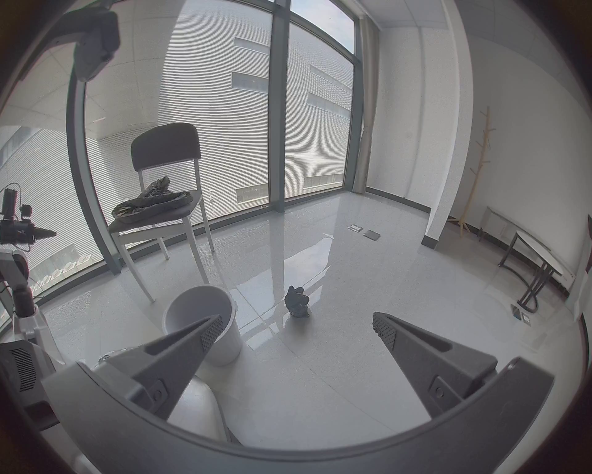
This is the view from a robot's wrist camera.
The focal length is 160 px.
Query: Distance of the spot at pixel (302,95) from the lens?
a) 9.1 feet
b) 4.4 feet
Result: b
Query: Distance of the spot at pixel (215,299) from the lens?
a) 1.6 feet
b) 3.3 feet
Result: a
Query: Distance of the spot at pixel (254,355) from the lens?
a) 0.8 feet
b) 3.4 feet
c) 1.7 feet
d) 0.4 feet
Result: c
Query: Distance of the spot at pixel (246,192) from the lens?
a) 4.7 feet
b) 2.3 feet
Result: a
Query: Distance of the spot at pixel (348,133) from the lens?
a) 7.0 feet
b) 10.7 feet
Result: a
